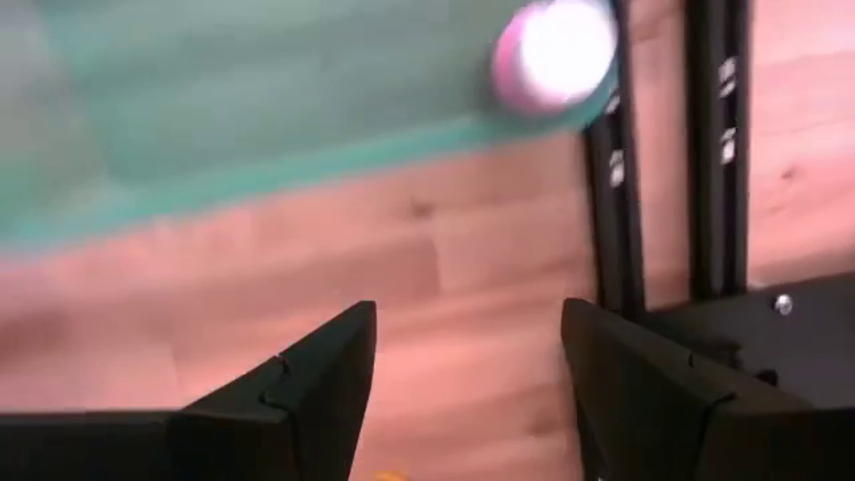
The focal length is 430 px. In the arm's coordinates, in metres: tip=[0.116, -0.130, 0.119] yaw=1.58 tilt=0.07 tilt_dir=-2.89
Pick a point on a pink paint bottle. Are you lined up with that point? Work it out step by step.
Pink paint bottle: pixel (556, 47)
Where the gripper would land: (459, 203)
Offset right in the image ≈ 0.022 m
Offset up in the image ≈ 0.067 m
Image right, in the arm's axes = (cos(yaw), sin(yaw)) = (cos(1.58), sin(1.58)) = (-0.009, 1.000)
Image up, in the arm's axes = (-sin(yaw), cos(yaw)) = (-1.000, -0.009)
Move = offset right * image right + offset up * image up = 0.022 * (-0.009, 1.000) + 0.067 * (-1.000, -0.009) = (-0.067, 0.021) m
Target = tip + move = (0.116, -0.130) + (-0.067, 0.021) = (0.049, -0.109) m
Length of the move = sqrt((-0.067)^2 + 0.021^2) = 0.070 m
Lined up (within 0.02 m)? 0.070 >= 0.02, so no
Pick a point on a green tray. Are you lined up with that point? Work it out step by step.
Green tray: pixel (197, 104)
Where the gripper would land: (459, 203)
Offset right in the image ≈ -0.136 m
Offset up in the image ≈ 0.051 m
Image right, in the arm's axes = (cos(yaw), sin(yaw)) = (cos(1.58), sin(1.58)) = (-0.009, 1.000)
Image up, in the arm's axes = (-sin(yaw), cos(yaw)) = (-1.000, -0.009)
Move = offset right * image right + offset up * image up = -0.136 * (-0.009, 1.000) + 0.051 * (-1.000, -0.009) = (-0.050, -0.136) m
Target = tip + move = (0.116, -0.130) + (-0.050, -0.136) = (0.066, -0.266) m
Length of the move = sqrt((-0.050)^2 + (-0.136)^2) = 0.145 m
Lined up (within 0.02 m)? 0.145 >= 0.02, so no
